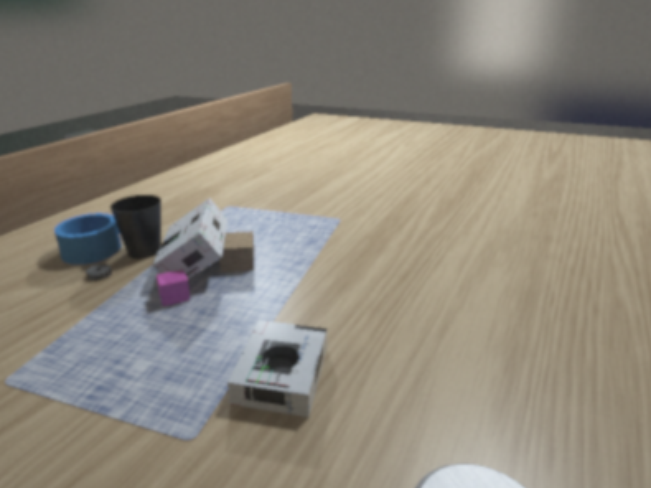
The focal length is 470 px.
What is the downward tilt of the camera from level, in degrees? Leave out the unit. 27
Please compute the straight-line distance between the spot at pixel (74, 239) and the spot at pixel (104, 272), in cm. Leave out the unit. 8.0
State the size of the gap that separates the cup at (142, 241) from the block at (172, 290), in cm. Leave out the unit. 11.6
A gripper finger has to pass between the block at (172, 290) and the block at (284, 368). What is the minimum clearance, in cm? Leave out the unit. 13.0
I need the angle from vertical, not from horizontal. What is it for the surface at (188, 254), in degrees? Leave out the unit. 1
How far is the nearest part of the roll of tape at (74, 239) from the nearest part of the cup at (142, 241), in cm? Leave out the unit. 1.0
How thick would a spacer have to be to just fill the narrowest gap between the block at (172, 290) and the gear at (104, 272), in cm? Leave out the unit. 10.4
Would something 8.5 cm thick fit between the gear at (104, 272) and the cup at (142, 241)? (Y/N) N.
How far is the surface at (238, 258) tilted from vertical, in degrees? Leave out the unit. 0
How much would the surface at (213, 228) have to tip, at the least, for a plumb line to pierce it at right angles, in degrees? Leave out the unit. 57
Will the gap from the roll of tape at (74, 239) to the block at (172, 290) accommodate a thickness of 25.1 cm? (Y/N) N.
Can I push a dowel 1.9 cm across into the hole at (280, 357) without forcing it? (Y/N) Y.
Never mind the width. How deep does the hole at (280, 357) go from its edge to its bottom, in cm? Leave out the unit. 1.2
